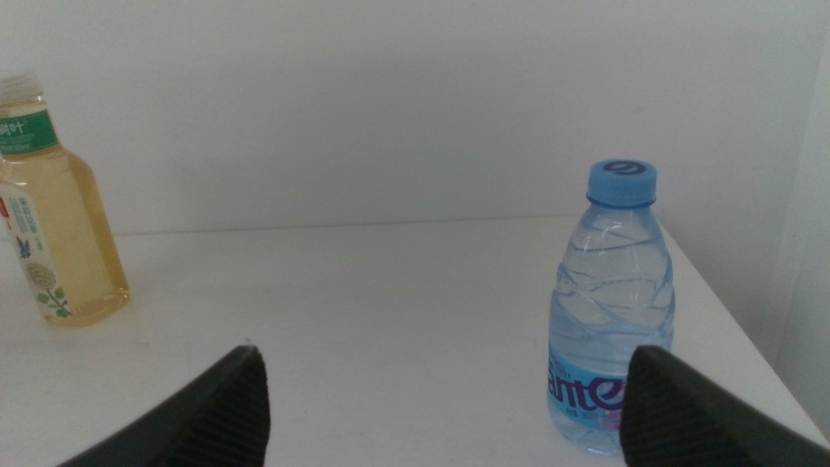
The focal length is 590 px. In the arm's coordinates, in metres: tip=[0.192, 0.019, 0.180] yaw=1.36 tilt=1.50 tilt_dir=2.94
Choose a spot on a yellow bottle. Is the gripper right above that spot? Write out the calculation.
Yellow bottle: pixel (47, 222)
Spot straight below the gripper: below the image
Offset right in the image ≈ -0.297 m
Offset up in the image ≈ 0.323 m
Image right, in the arm's axes = (cos(yaw), sin(yaw)) = (cos(1.36), sin(1.36)) = (0.209, 0.978)
Image up, in the arm's axes = (-sin(yaw), cos(yaw)) = (-0.978, 0.209)
Move = offset right × image right + offset up × image up = -0.297 × (0.209, 0.978) + 0.323 × (-0.978, 0.209) = (-0.378, -0.223) m
Goal = tip + move = (0.192, 0.019) + (-0.378, -0.223) = (-0.186, -0.204) m
Distance to move = √((-0.378)² + (-0.223)²) = 0.439 m
Lined up (within 0.02 m)? 0.439 ≥ 0.02, so no
